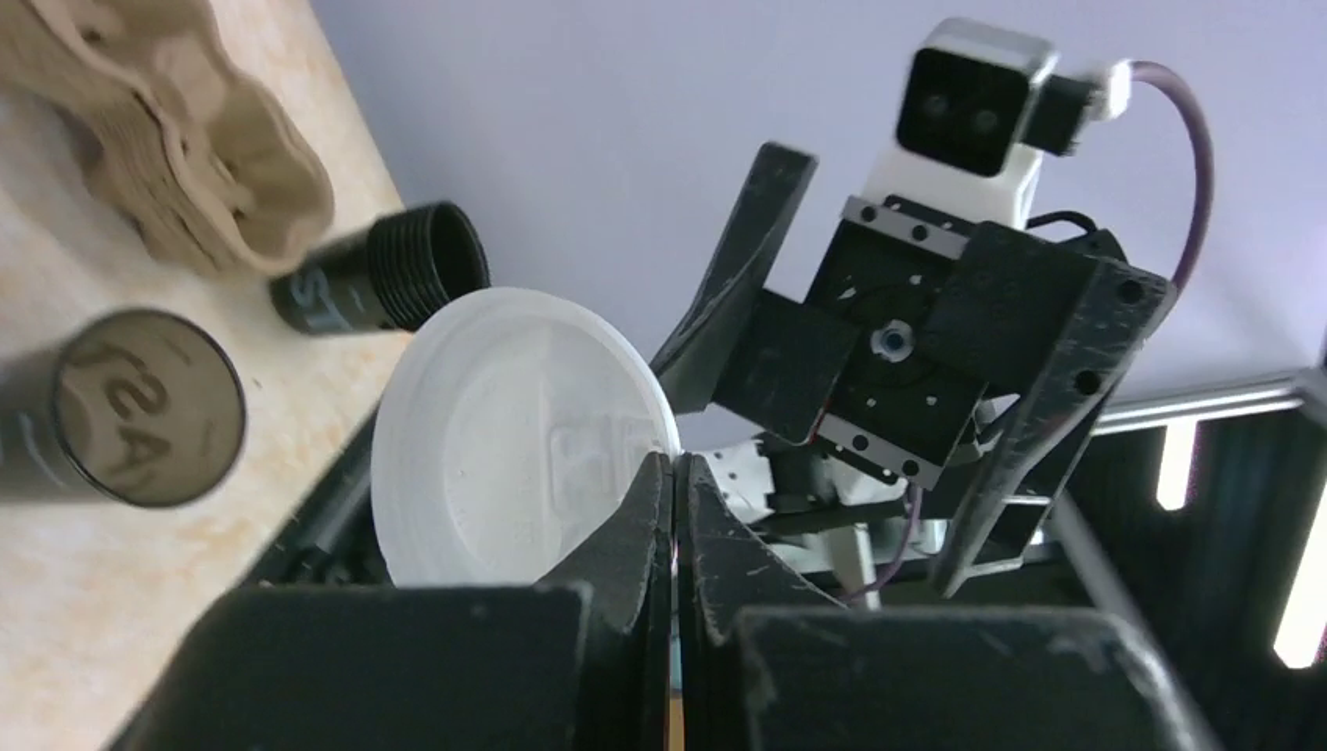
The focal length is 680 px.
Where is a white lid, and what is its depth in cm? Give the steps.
Location: (523, 413)
Edge pixels: (380, 546), (614, 331)
Size in pixels = sqrt((614 - 380)**2 + (546 - 331)**2) = 318 px
Physical size ~ 7.7 cm
Depth = focal length * physical size / size in pixels = 680 * 7.7 / 318 = 16.5 cm
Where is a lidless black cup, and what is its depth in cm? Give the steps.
Location: (384, 274)
Edge pixels: (291, 325), (477, 236)
Size in pixels = sqrt((477 - 291)**2 + (325 - 236)**2) = 206 px
Physical size ~ 15.0 cm
Depth = focal length * physical size / size in pixels = 680 * 15.0 / 206 = 49.5 cm
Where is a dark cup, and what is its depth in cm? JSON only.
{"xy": [122, 399], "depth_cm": 33.8}
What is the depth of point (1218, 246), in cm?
70.5
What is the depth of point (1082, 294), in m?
0.208
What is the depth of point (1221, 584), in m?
2.932
